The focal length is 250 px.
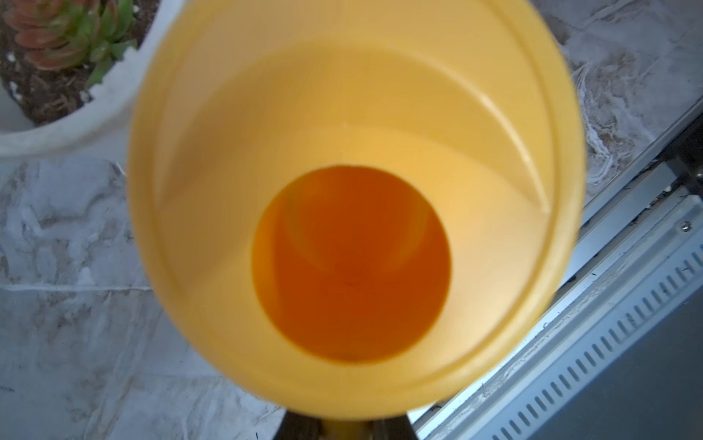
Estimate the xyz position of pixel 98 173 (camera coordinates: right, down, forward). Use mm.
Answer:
(-244, -51, 240)

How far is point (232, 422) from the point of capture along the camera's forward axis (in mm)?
246

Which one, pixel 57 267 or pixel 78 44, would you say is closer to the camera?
pixel 78 44

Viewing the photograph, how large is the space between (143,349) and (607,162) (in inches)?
19.54

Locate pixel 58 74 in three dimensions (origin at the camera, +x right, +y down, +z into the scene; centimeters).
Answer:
(-17.6, -8.9, 14.9)

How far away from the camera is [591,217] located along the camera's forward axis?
0.247 metres

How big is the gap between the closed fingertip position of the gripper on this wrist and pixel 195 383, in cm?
23.2

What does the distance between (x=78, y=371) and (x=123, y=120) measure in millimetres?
280

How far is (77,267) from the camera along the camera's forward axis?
24.1 centimetres

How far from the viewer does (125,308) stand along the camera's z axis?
0.795 ft

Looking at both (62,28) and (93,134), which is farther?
(62,28)

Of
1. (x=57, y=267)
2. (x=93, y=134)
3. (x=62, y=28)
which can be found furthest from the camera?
(x=57, y=267)

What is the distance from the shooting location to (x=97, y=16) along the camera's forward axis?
0.136 metres

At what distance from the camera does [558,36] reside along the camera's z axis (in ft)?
0.800

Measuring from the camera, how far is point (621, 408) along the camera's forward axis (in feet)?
0.825

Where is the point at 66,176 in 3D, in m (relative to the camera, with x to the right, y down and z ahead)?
(-0.275, -0.049, 0.240)

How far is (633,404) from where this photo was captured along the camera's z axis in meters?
0.252

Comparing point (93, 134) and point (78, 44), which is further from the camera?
point (78, 44)

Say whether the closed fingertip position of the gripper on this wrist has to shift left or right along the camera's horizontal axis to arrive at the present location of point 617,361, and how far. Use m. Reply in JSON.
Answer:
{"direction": "right", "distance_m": 0.276}

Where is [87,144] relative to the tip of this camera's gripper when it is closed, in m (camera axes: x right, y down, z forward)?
(-0.115, -0.086, 0.013)

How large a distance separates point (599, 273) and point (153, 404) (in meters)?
0.465

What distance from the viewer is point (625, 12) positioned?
24.5cm

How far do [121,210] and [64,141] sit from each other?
0.172 metres

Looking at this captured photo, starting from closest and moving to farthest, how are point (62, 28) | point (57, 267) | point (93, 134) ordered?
point (93, 134) < point (62, 28) < point (57, 267)

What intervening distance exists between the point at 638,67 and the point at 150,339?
54.9 centimetres

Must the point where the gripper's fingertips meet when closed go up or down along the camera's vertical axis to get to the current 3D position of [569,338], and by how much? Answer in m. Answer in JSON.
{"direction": "down", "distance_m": 0.052}

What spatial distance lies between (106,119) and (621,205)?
40.6cm
